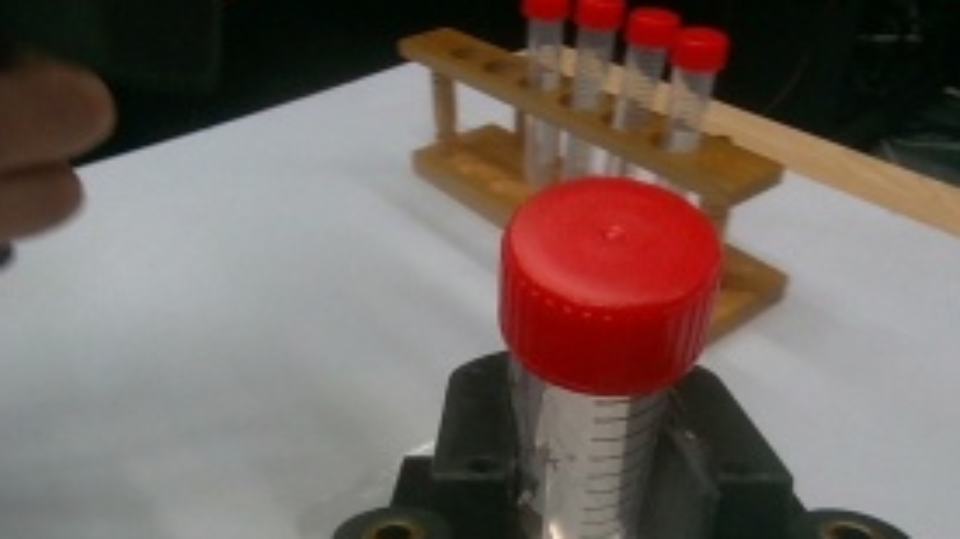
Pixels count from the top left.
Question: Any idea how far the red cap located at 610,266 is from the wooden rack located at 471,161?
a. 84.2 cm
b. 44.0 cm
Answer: b.

